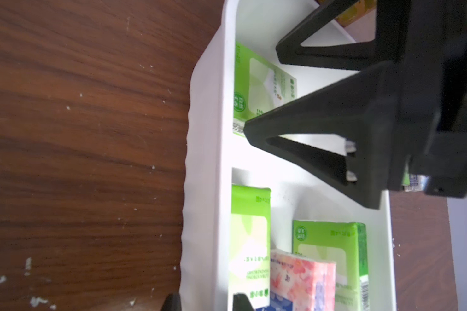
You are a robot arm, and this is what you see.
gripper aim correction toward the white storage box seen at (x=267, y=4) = right 1.4 inches, up 4.7 inches
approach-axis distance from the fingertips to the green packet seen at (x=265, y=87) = 4.1 inches
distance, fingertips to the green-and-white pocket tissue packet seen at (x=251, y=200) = 2.4 inches
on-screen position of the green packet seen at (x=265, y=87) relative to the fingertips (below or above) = above
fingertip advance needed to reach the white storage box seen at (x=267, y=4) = 4.1 inches
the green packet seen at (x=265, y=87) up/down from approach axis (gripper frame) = up 2.9 inches
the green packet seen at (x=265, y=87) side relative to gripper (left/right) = right
